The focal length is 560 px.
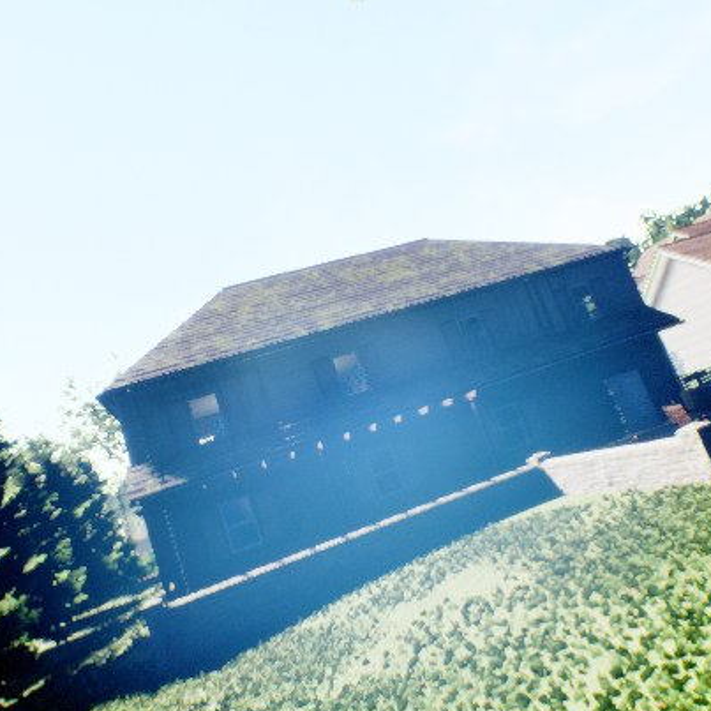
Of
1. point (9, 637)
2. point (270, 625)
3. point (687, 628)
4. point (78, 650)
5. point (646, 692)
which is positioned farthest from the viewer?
point (78, 650)

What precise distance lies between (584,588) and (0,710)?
697 inches

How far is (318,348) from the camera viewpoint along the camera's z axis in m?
19.4

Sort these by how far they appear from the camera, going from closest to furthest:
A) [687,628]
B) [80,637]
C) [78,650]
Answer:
[687,628], [78,650], [80,637]

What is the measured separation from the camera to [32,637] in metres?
20.9

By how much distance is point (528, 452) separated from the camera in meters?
20.3

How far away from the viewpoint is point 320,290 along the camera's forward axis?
23.0m

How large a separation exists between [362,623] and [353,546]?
319 centimetres

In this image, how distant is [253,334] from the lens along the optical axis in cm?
1970

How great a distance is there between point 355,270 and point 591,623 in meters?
19.8

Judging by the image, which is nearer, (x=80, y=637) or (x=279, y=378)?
(x=279, y=378)

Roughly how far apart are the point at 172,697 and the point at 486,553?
6.56m

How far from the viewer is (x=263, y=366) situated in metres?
18.8

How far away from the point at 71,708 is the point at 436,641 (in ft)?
33.7

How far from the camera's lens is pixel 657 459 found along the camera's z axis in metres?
11.0

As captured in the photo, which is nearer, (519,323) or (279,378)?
(279,378)

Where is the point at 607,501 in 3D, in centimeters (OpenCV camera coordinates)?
(505, 298, 1153)

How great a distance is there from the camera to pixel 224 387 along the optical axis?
18.2m

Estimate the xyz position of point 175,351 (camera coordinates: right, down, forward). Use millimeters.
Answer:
(-6213, -80, 19070)

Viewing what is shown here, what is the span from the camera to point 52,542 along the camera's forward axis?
26.7 m

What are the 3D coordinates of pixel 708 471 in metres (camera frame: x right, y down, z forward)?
(6.06, 2.04, 10.00)

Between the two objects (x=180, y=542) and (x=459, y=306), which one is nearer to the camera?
(x=180, y=542)

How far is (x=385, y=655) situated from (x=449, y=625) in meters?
1.00
